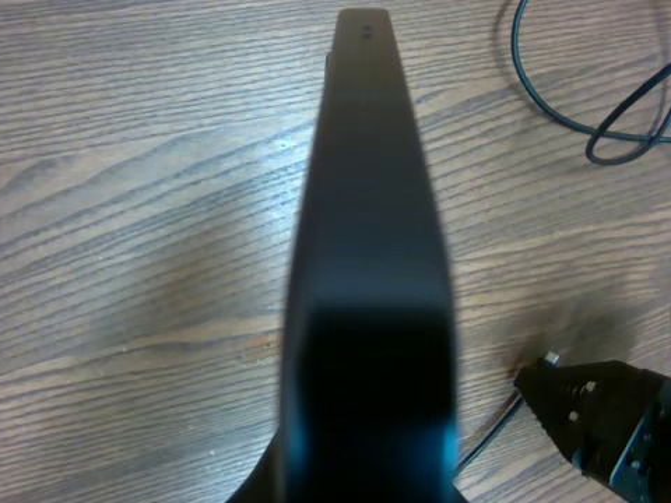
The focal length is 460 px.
1. How much farther away does pixel (668,197) sit than pixel (6,254) in inches?
3.9
2. How much farther away does pixel (527,438) sit than pixel (65,37) in inches?
3.0
3. How much farther away does pixel (474,146) sit than pixel (67,234) in inches?
2.1
4. Camera distance of pixel (137,379) in inches?
11.2
5. Between pixel (668,197) and pixel (527,438), how far is it in inches?
8.9
6. What's the 3D distance pixel (6,254) to pixel (137,379) in inches?
4.2
